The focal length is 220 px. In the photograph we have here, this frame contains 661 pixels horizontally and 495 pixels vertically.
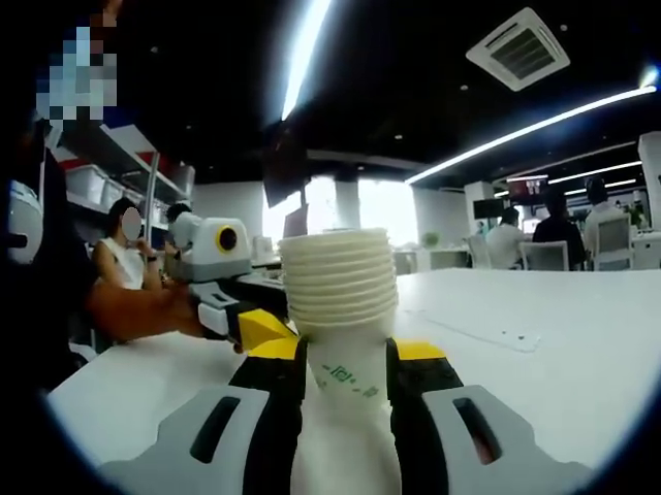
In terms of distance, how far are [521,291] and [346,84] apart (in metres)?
2.759

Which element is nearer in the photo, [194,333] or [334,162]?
[194,333]

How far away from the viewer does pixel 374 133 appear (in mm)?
3530

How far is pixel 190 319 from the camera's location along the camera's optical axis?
187 millimetres

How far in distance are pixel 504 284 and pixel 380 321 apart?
25.30 inches

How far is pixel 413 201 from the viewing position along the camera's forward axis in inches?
237.52

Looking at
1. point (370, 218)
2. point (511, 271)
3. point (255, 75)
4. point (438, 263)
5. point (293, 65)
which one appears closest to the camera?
point (511, 271)

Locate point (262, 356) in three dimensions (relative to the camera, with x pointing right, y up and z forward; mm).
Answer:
(-35, -52, 82)

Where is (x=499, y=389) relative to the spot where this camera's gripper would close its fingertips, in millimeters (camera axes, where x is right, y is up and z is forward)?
(139, -89, 4)

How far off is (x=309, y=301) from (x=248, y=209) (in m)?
5.056

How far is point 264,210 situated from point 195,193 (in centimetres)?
183.8

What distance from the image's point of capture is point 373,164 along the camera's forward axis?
497.1cm

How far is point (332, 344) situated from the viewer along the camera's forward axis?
0.111 m

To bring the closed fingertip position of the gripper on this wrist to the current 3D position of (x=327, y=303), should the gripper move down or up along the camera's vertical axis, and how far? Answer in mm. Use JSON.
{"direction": "up", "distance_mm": 23}

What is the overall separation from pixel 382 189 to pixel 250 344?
234.75 inches

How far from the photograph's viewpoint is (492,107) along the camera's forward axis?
87.34 inches

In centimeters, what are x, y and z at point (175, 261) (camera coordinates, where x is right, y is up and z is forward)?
(-18.0, -2.3, 18.4)

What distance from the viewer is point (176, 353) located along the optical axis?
22.6 cm

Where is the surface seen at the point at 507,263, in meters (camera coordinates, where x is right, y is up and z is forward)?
(1.604, -0.231, 1.694)

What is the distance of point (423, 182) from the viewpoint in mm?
6001

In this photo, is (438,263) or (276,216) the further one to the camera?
(276,216)

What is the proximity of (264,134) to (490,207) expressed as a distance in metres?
4.173

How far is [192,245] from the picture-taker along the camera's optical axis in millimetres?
181

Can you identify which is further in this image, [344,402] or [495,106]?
[495,106]

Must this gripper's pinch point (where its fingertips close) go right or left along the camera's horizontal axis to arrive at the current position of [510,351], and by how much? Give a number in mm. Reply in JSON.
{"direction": "right", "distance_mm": 202}

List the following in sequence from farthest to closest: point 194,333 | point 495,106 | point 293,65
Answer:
1. point 495,106
2. point 293,65
3. point 194,333

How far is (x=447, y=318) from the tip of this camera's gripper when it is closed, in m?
0.316
